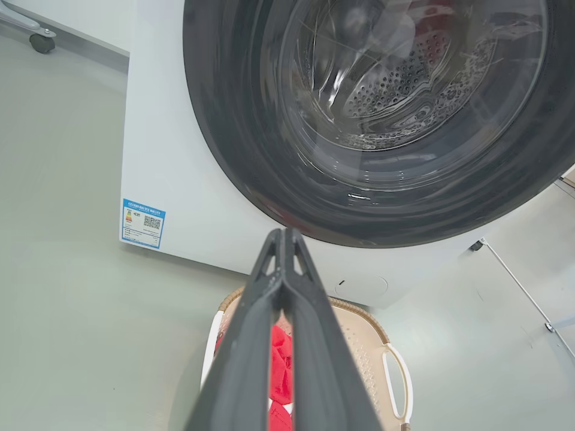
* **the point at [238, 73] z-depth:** 334 mm
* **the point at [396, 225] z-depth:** 467 mm
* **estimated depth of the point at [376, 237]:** 484 mm
